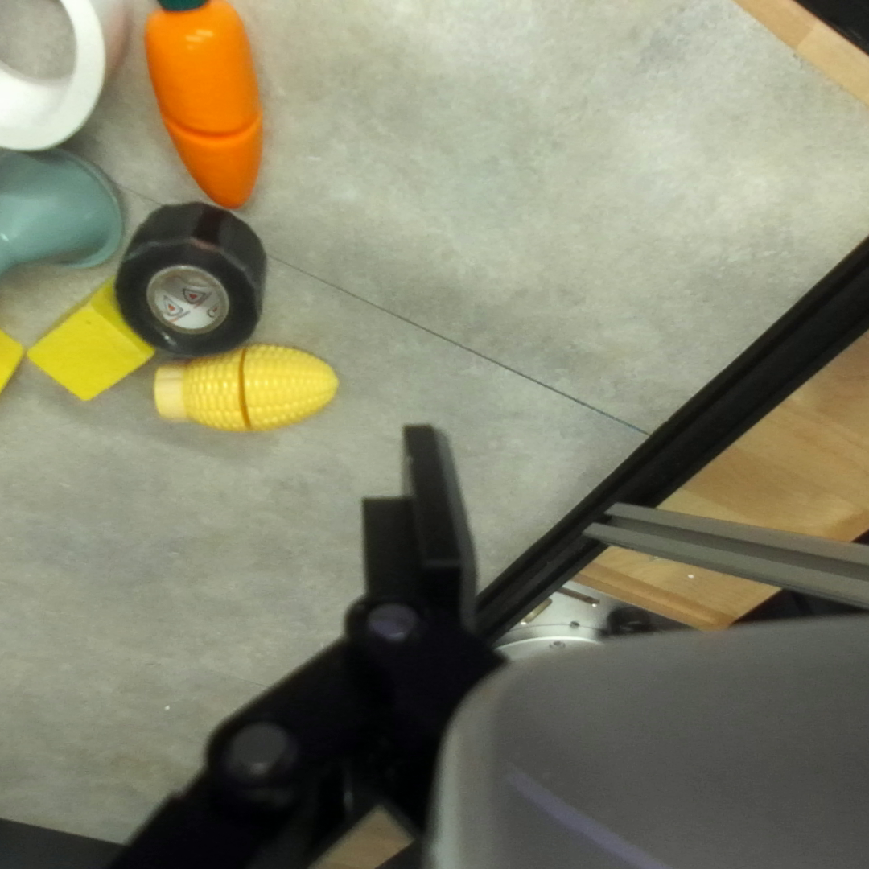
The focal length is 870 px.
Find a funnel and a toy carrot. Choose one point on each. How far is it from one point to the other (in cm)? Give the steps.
Funnel: pixel (49, 194), depth ≈ 31.9 cm
Toy carrot: pixel (199, 47), depth ≈ 27.0 cm
Offset across the image ≈ 7.2 cm
Depth offset = 31.9 - 27.0 = 4.9 cm
Total distance = √(offset across the image² + depth offset²) = √(7.2² + 4.9²) = 8.7 cm
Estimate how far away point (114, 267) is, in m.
0.358
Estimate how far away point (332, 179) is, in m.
0.331
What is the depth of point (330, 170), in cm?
32.8
